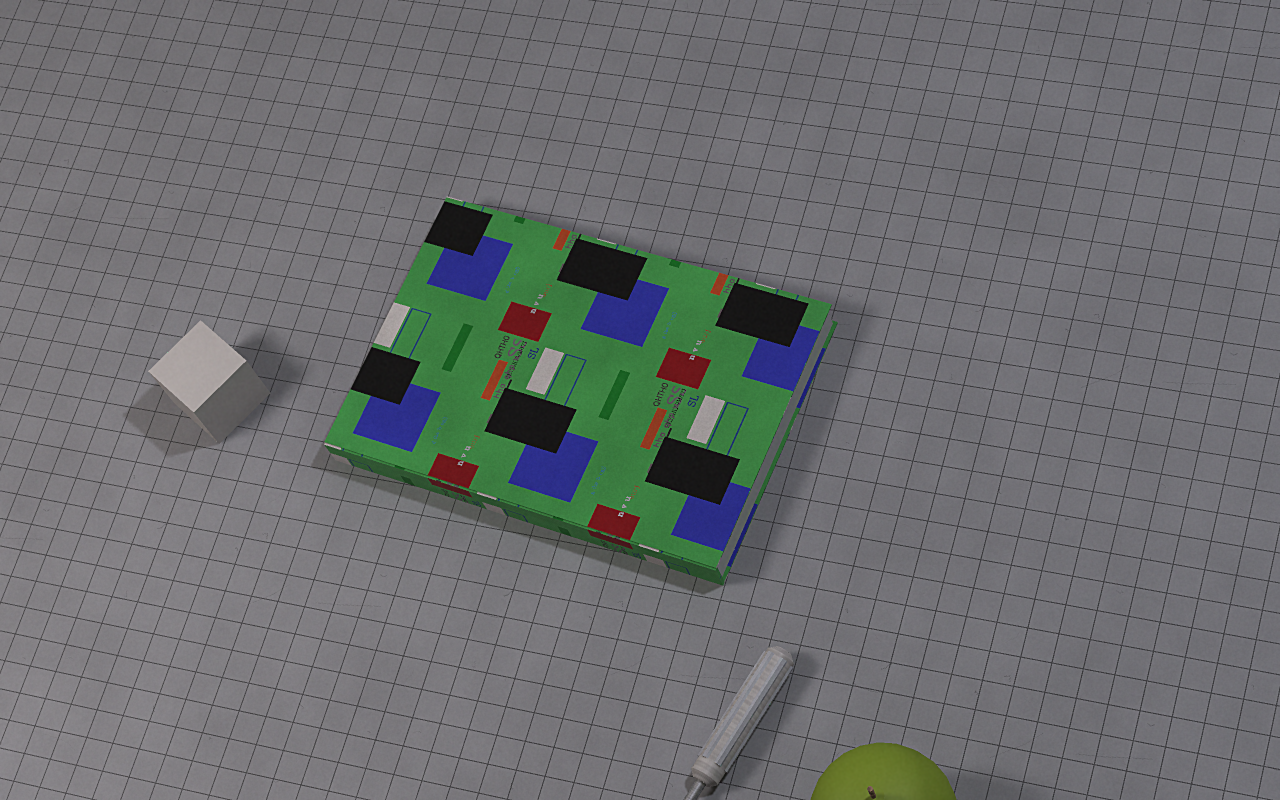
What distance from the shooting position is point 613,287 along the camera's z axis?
1.463 m

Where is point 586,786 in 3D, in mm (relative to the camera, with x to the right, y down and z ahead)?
(-26, 185, 1367)

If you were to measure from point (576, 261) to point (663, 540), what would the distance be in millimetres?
168

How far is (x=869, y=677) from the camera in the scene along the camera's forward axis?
1.360 m

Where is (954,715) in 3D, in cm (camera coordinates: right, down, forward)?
(14.7, 14.8, 134.2)

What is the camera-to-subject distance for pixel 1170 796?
4.272ft

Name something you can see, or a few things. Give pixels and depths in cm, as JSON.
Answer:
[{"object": "screwdriver", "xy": [740, 719], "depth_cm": 134.9}]

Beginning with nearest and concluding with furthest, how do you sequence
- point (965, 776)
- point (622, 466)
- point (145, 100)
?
point (965, 776) → point (622, 466) → point (145, 100)

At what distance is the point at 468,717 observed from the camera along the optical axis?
139.6cm

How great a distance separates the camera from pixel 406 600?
143.2 centimetres

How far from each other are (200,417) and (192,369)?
26mm

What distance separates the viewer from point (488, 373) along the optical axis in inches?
57.35

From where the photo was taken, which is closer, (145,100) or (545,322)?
(545,322)

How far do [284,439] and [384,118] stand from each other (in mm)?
196

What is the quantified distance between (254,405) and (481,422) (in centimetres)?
13.4

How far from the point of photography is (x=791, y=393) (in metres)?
1.413

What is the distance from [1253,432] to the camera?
1372mm

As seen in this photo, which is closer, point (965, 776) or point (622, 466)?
point (965, 776)
